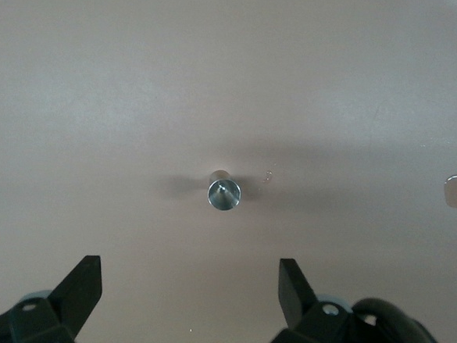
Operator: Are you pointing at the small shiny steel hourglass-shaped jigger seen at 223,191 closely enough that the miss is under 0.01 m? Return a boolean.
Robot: false
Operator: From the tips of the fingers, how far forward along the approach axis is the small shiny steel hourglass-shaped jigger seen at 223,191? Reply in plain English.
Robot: The approach depth from the fingertips to the small shiny steel hourglass-shaped jigger seen at 223,191 is about 0.28 m.
